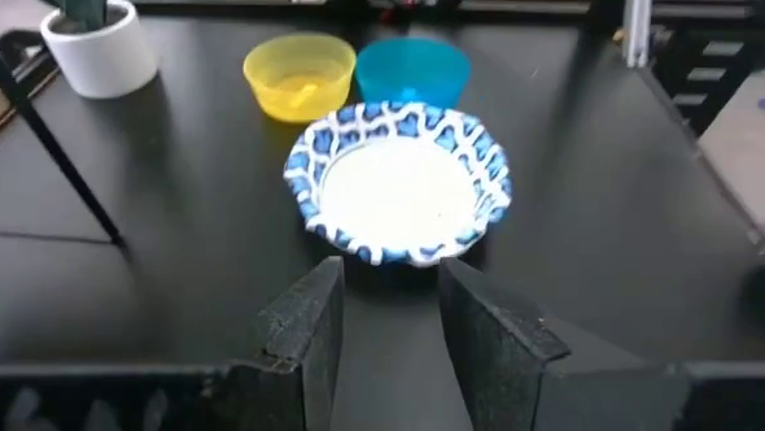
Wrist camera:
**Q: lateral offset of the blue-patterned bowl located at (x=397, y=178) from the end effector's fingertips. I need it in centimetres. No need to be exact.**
Right by 3 centimeters.

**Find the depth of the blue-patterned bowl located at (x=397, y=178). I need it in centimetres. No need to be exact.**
38 centimeters.

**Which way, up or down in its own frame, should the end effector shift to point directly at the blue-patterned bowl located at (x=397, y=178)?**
Down.

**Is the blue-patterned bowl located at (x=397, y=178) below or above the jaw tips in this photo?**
Above.

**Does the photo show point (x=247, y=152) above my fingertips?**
Yes.

